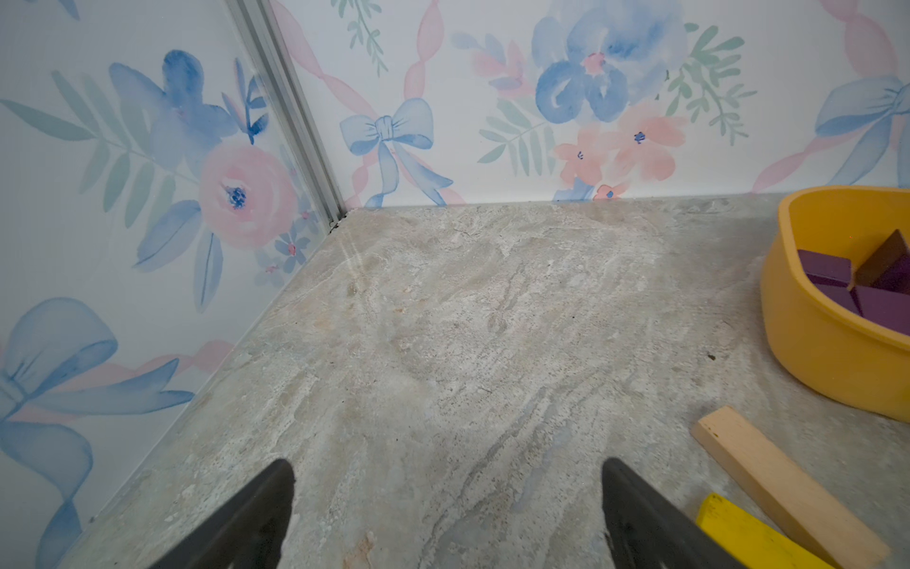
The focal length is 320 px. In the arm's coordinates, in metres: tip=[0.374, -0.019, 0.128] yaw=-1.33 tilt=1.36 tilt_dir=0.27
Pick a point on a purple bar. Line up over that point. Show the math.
Purple bar: at (826, 269)
Spot straight below the gripper: below the image
Error right in the image ≈ 0.266 m
Error up in the image ≈ 0.146 m
Image right, in the arm's axes = (cos(yaw), sin(yaw)) = (cos(-1.33), sin(-1.33)) = (0.238, -0.971)
Image up, in the arm's axes = (-sin(yaw), cos(yaw)) = (0.971, 0.238)
Move = error right * image right + error up * image up = 0.266 * (0.238, -0.971) + 0.146 * (0.971, 0.238) = (0.205, -0.224) m
Target = tip + move = (0.374, -0.019) + (0.205, -0.224) = (0.579, -0.243) m
Length of the move = sqrt(0.205^2 + (-0.224)^2) = 0.304 m
Lined up before moving (within 0.02 m)? 0.304 >= 0.02, so no
